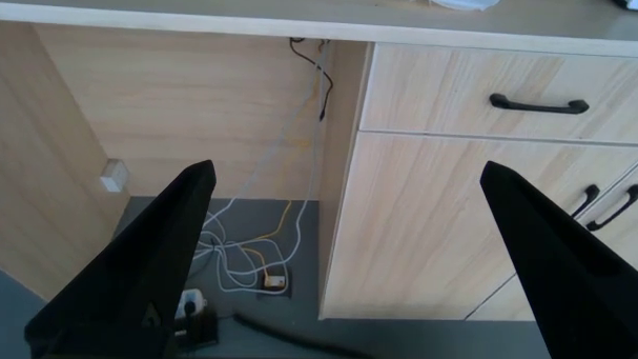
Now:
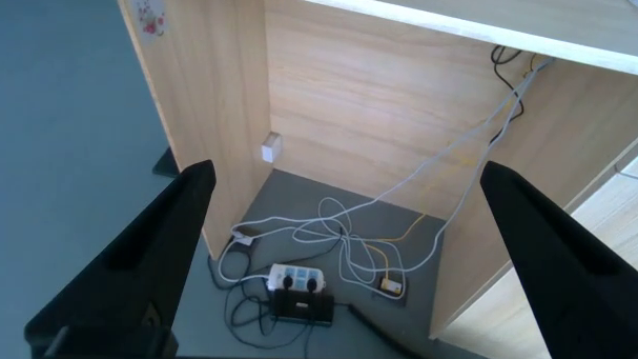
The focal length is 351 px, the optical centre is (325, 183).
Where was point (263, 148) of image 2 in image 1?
[103, 180]
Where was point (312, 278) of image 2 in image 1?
[189, 300]
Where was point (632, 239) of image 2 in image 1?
[406, 186]
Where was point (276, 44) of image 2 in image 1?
[68, 66]
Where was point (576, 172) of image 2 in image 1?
[347, 135]
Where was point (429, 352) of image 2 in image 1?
[322, 333]
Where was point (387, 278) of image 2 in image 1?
[267, 275]
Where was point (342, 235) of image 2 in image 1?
[215, 245]
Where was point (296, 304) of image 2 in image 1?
[175, 334]
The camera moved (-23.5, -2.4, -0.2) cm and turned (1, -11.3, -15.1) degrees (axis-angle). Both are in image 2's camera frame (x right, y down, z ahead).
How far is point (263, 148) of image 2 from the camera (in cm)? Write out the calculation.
Match in image 1: (103, 180)
Lens distortion: small
Without the rotation = (103, 180) rotated by (-1, 11.3, 15.1) degrees = (196, 142)
Parallax in x = 196 - 263 = -67 px
Pixels from centre = 196 - 325 = -129 px
Depth = (focal length * move right - pixels from centre * move ahead) / parallax = (351 * (-23.5) - (-129) * (-0.2)) / (-67) = (-8248.5 - 25.8) / (-67) = -8274.3 / (-67) = 123.5 cm
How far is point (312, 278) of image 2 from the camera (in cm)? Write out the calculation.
Match in image 1: (189, 300)
Lens distortion: small
Without the rotation = (189, 300) rotated by (-1, 11.3, 15.1) degrees = (238, 271)
Parallax in x = 238 - 312 = -74 px
Pixels from centre = 238 - 325 = -87 px
Depth = (focal length * move right - pixels from centre * move ahead) / parallax = (351 * (-23.5) - (-87) * (-0.2)) / (-74) = (-8248.5 - 17.4) / (-74) = -8265.9 / (-74) = 111.7 cm
